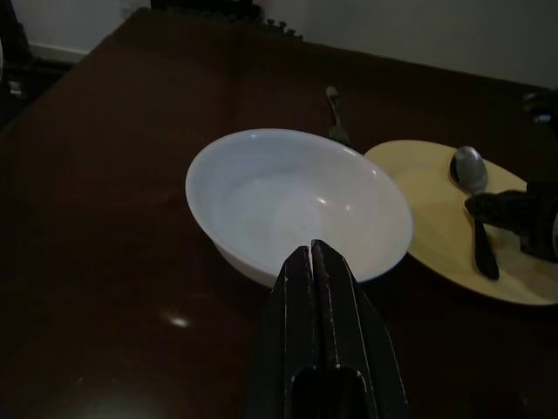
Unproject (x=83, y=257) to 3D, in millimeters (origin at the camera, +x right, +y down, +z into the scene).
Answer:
(-121, 29, 217)

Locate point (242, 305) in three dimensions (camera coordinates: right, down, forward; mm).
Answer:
(-24, 57, 213)

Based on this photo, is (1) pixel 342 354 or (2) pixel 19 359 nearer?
(1) pixel 342 354

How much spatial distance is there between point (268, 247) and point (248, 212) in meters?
0.03

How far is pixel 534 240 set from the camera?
26.0cm

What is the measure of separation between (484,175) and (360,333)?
0.34 metres

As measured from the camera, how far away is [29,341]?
17.4cm

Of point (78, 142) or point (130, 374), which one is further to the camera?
point (78, 142)

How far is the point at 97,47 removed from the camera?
445mm

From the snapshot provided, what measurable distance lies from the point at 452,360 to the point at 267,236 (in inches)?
5.41

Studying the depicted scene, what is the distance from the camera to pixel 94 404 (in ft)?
0.53

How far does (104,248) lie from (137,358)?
7.8cm

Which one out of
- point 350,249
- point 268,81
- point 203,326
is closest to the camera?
point 203,326

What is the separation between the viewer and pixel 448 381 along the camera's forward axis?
0.20m

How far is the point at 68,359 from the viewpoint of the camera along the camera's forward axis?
6.77 inches

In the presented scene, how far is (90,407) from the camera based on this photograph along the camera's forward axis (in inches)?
6.29

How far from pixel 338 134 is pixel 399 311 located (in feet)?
0.72

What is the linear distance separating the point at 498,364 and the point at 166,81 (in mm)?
410

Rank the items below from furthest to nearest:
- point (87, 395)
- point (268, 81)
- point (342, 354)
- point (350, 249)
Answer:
point (268, 81) → point (350, 249) → point (87, 395) → point (342, 354)

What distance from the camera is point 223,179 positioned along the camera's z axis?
25.3 cm

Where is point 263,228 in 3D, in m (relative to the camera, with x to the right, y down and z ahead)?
(-0.013, 0.013, 0.252)

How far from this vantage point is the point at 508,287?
26.0 centimetres

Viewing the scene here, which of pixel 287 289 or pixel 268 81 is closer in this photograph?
pixel 287 289
